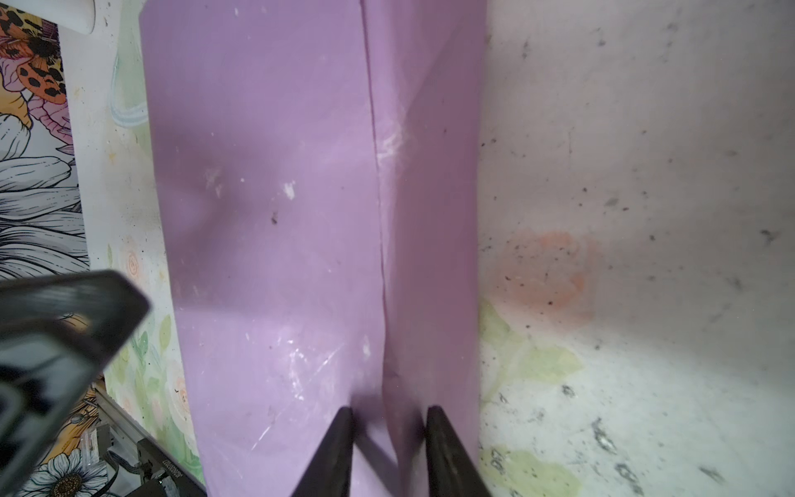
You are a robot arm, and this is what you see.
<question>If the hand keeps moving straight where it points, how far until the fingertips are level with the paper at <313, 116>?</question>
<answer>3.2 cm</answer>
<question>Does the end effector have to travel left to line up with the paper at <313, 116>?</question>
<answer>Yes</answer>
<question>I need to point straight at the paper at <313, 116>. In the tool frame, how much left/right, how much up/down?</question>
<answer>Left: 2.2 cm, then up: 8.7 cm</answer>
